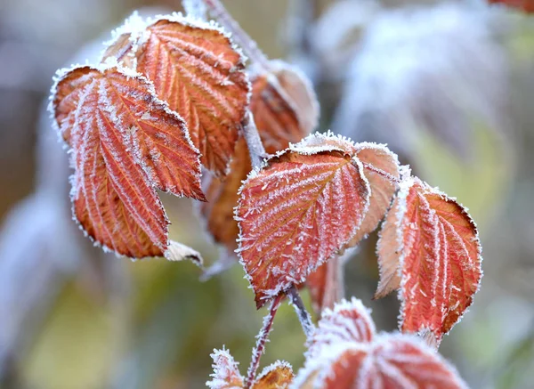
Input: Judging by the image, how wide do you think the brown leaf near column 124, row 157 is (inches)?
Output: 1.5 in
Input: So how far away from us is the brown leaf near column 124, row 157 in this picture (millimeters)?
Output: 282 mm
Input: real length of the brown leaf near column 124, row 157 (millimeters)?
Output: 61 mm
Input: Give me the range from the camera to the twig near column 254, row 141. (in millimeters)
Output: 305 mm
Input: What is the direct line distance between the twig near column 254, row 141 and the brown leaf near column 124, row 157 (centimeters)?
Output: 4.7 cm
